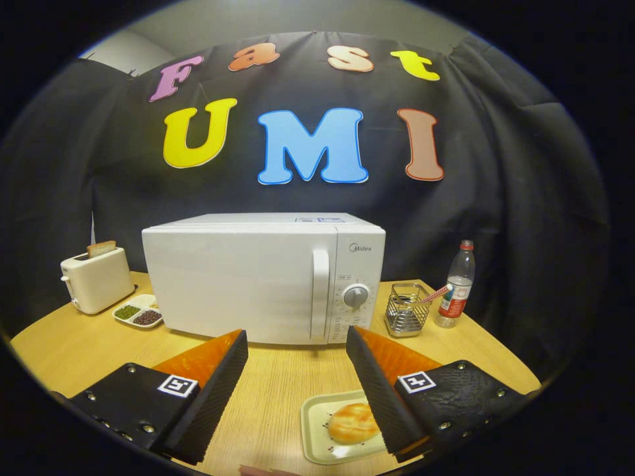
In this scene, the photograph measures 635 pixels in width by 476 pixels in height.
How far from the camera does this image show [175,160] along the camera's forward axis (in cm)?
59.2

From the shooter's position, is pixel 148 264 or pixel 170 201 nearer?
pixel 148 264

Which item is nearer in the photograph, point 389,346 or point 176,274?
point 389,346

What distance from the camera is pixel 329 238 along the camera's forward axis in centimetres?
28.6

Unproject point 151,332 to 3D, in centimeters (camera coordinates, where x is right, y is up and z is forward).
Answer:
(-34.2, -22.6, 31.1)

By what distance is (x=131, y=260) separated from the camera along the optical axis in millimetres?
638

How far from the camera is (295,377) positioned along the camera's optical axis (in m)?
0.256

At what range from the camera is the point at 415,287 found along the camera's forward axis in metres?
0.472

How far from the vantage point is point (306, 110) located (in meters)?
0.580

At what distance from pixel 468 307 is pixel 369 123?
2.511ft

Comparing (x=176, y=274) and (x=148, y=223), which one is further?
(x=148, y=223)

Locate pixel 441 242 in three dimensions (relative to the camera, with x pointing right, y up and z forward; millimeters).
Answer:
(393, -14, 605)

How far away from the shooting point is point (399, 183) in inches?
23.65

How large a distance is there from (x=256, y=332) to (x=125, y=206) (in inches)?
31.20

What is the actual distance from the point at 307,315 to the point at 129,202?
32.70 inches

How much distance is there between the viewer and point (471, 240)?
0.570m

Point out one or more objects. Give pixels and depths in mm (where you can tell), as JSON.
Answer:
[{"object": "tabletop", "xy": [270, 390], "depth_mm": 223}, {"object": "black cloth wall", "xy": [495, 165]}, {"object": "round knob", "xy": [356, 296], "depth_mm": 303}, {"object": "vertical handle", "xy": [319, 291], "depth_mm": 289}]

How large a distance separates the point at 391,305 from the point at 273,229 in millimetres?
295
